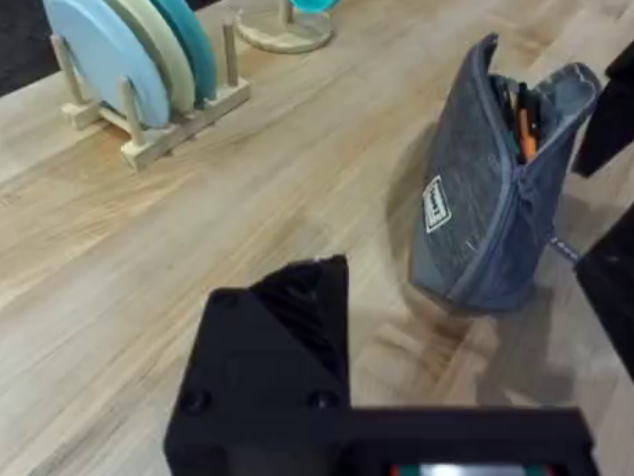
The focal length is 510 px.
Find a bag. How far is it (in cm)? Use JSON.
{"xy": [480, 226], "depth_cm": 29.4}
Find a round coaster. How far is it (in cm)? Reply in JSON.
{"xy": [282, 36], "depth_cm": 50.8}
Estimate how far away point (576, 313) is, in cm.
34.5
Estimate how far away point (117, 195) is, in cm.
36.1
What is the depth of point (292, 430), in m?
0.09
